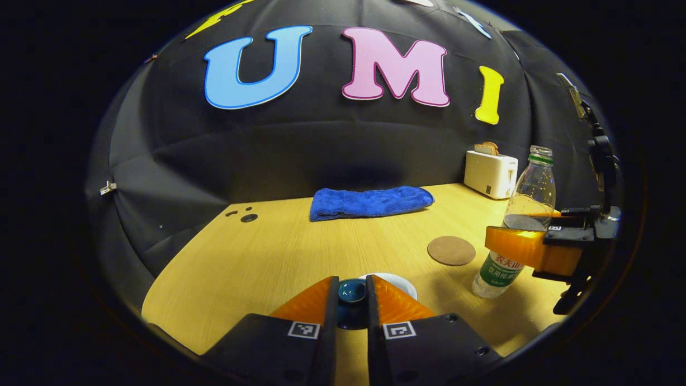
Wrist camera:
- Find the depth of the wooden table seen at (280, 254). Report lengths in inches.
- 12.2 in
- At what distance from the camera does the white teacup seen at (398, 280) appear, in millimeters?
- 171 mm
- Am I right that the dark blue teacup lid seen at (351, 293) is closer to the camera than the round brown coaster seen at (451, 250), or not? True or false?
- true
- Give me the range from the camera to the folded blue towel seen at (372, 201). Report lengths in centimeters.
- 51.4 cm
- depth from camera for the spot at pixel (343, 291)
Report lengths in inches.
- 4.4 in
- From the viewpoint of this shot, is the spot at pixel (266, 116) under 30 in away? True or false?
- true
